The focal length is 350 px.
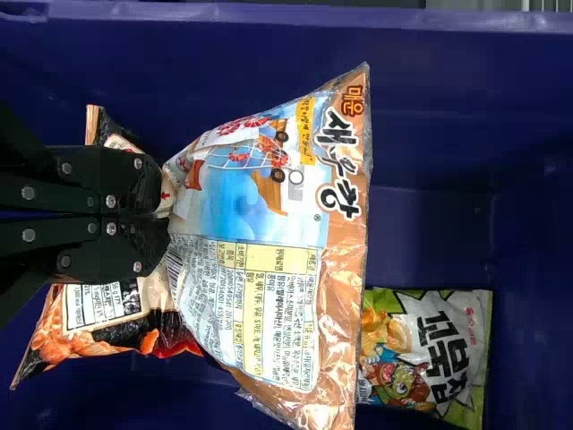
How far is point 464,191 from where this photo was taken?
0.262 metres

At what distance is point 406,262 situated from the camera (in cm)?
25.6

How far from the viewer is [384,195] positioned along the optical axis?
26.6 cm

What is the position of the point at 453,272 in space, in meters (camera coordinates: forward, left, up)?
(0.253, -0.117, -0.043)

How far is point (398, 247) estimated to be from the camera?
25.8cm

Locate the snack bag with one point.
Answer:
(260, 216)

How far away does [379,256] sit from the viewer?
0.847 feet

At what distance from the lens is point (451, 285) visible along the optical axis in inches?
9.93

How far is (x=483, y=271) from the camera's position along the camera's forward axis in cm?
25.0

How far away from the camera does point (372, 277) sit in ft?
0.841
